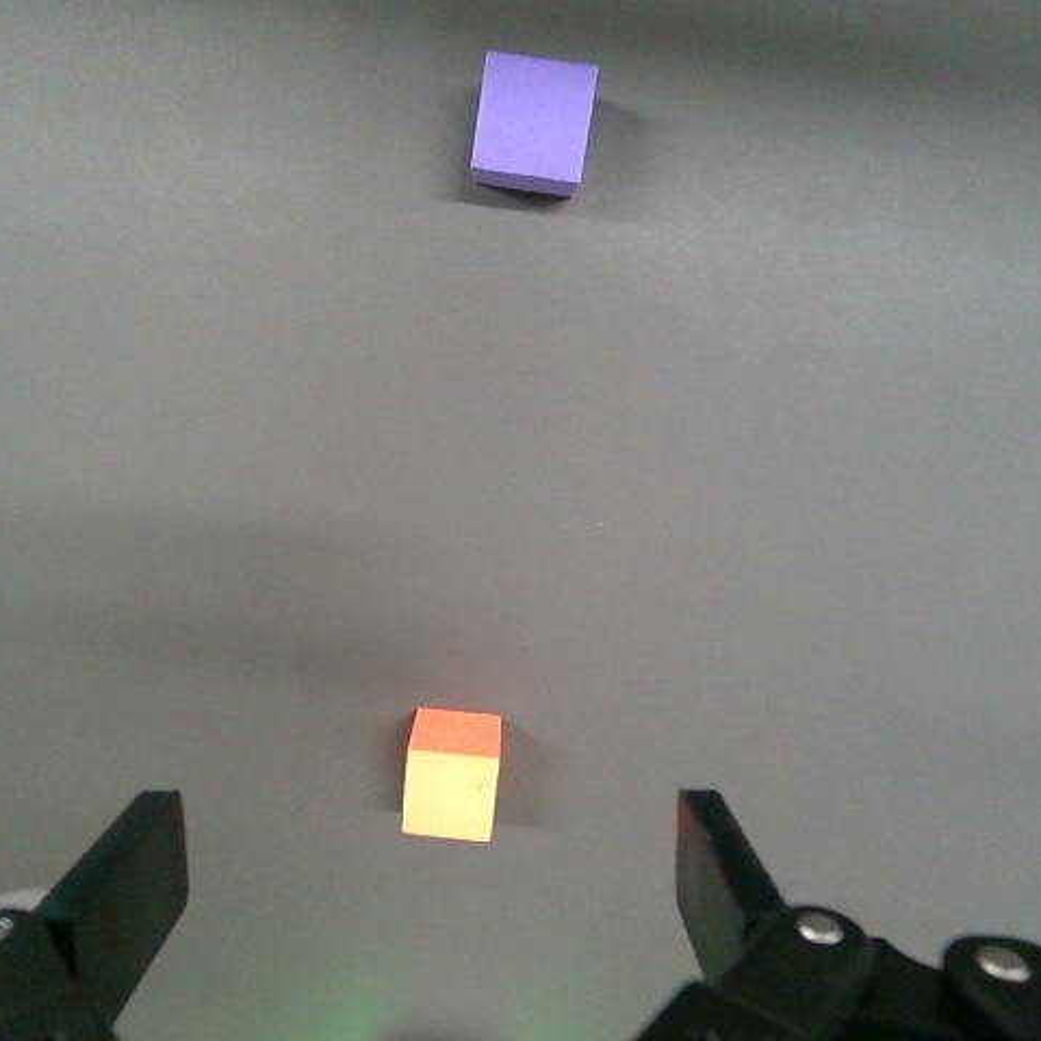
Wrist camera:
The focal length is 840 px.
(1) Is the measured width of the orange block at (456, 747) above 0.047 meters? Reply YES or NO.
Solution: YES
(2) Moving the purple block at (534, 98) toward the orange block at (456, 747): up or down, as seen in the picture?
Solution: down
